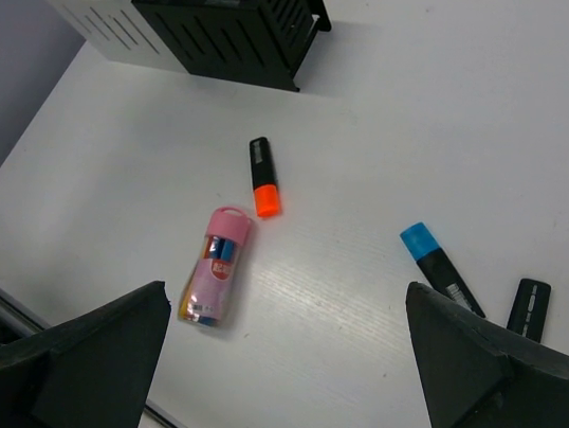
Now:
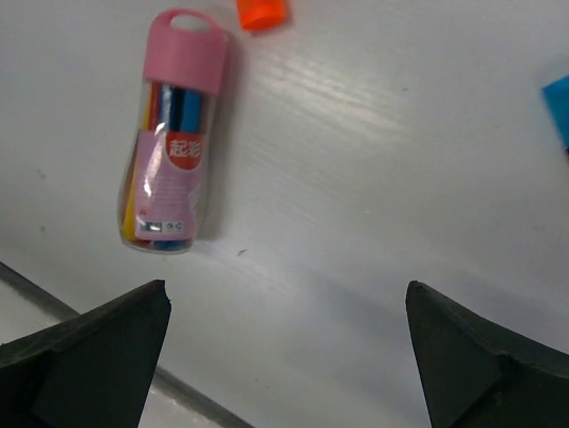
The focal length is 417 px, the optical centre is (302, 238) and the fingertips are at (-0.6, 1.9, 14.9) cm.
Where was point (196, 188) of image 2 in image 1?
[224, 291]
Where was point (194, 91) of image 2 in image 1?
[230, 241]
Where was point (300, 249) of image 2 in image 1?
[281, 330]
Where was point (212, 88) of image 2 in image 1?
[239, 241]
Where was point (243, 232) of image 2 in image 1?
[248, 323]
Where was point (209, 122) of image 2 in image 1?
[236, 258]
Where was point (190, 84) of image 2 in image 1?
[229, 237]
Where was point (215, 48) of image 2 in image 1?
[243, 223]
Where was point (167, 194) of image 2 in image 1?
[208, 290]
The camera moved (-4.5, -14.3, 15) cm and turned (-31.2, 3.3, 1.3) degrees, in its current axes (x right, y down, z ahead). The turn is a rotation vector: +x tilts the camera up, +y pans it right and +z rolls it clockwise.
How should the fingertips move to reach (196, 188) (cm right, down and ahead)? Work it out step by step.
Same point in image 1: (224, 291)
Lens distortion: small
Without the rotation = (224, 291) rotated by (31.2, -3.3, -1.3) degrees = (189, 54)
Parallax in y = 54 - 188 = -134 px
Pixels from centre = 54 - 238 = -184 px
Depth = (focal length * move down - pixels from centre * move ahead) / parallax = (417 * (-14.3) - (-184) * 15) / (-134) = (-5963.1 - (-2760)) / (-134) = -3203.1 / (-134) = 23.9 cm
Right of the camera = (x - centre x) * depth / focal length = (196 - 302) * 23.9 / 417 = -6.1 cm
Down from the camera = (y - centre y) * depth / focal length = (188 - 238) * 23.9 / 417 = -2.9 cm
Offset = (right, down, depth) - fingertips = (-6.1, -2.9, 23.9) - (-0.6, 1.9, 14.9) = (-5.5, -4.8, 9.0) cm
Would closing now pinch that exact spot? no
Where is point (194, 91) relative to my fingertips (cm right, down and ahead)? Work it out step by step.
Same point in image 1: (230, 241)
Lens distortion: small
Without the rotation = (230, 241) rotated by (31.2, -3.3, -1.3) degrees = (188, -10)
Parallax in y = -10 - 91 = -101 px
Pixels from centre = -10 - 238 = -248 px
Depth = (focal length * move down - pixels from centre * move ahead) / parallax = (417 * (-14.3) - (-248) * 15) / (-101) = (-5963.1 - (-3720)) / (-101) = -2243.1 / (-101) = 22.2 cm
Right of the camera = (x - centre x) * depth / focal length = (194 - 302) * 22.2 / 417 = -5.7 cm
Down from the camera = (y - centre y) * depth / focal length = (91 - 238) * 22.2 / 417 = -7.8 cm
Offset = (right, down, depth) - fingertips = (-5.7, -7.8, 22.2) - (-0.6, 1.9, 14.9) = (-5.1, -9.7, 7.3) cm
Would closing now pinch that exact spot? no
